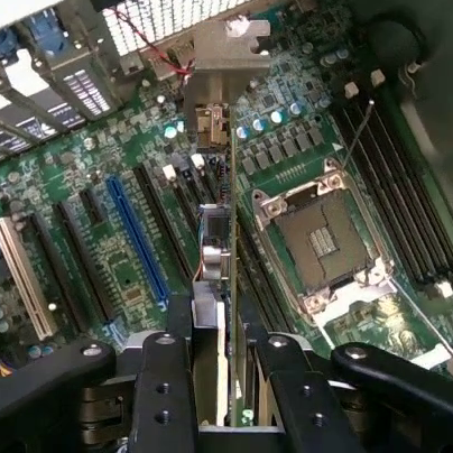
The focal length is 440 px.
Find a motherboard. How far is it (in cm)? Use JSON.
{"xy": [351, 250], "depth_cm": 30.3}
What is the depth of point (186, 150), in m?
0.310
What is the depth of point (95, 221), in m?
0.301
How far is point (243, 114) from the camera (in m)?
0.312
